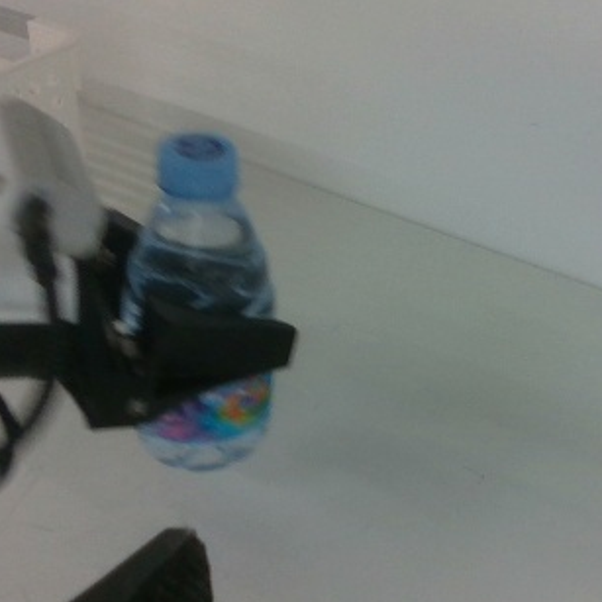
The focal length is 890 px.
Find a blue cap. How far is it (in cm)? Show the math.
Pixel: (195, 153)
Opposite edges: (159, 166), (238, 166)
Apparent size = 238 - 159 = 79 px
Real size ~ 3.0 cm
Depth = focal length * real size / apparent size = 890 * 3.0 / 79 = 33.8 cm
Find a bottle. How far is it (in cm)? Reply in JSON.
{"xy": [195, 259], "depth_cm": 35.2}
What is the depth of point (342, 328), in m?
0.60
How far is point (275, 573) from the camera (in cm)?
45.2
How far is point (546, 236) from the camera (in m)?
0.65
